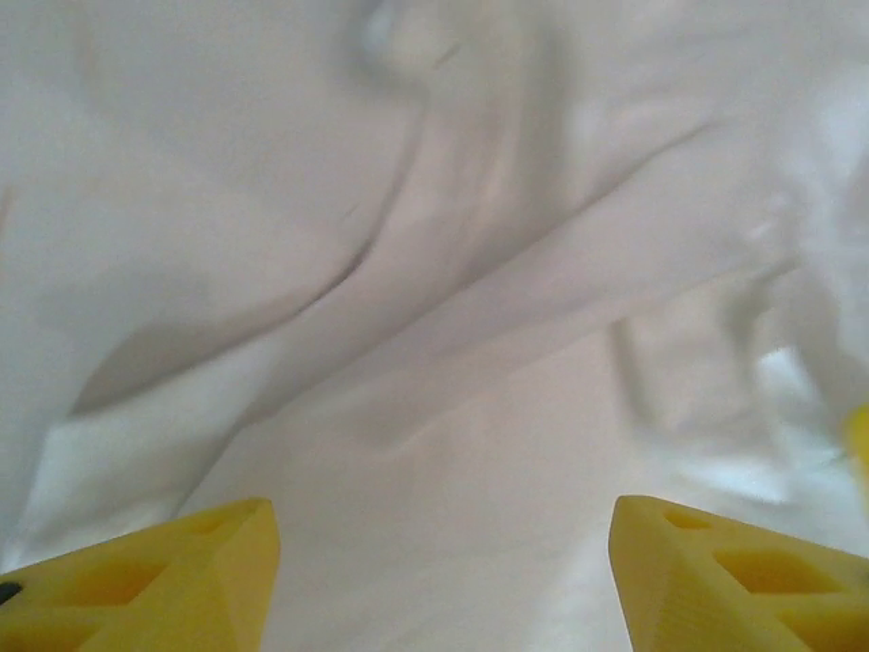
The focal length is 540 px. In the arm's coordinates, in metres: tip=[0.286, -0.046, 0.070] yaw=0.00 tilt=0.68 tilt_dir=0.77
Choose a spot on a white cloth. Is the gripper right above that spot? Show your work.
White cloth: at (360, 230)
Where the gripper would land: (341, 461)
Gap right in the image ≈ 0.005 m
Gap up in the image ≈ 0.061 m
Image right, in the arm's axes = (cos(yaw), sin(yaw)) = (cos(0.00), sin(0.00)) = (1.000, 0.000)
Image up, in the arm's axes = (-sin(yaw), cos(yaw)) = (0.000, 1.000)
Move = gap right × image right + gap up × image up = 0.005 × (1.000, 0.000) + 0.061 × (0.000, 1.000) = (0.005, 0.061) m
Goal = tip + move = (0.286, -0.046) + (0.005, 0.061) = (0.291, 0.015) m
Distance to move = √(0.005² + 0.061²) = 0.061 m
Lined up (within 0.02 m)? 0.061 ≥ 0.02, so no
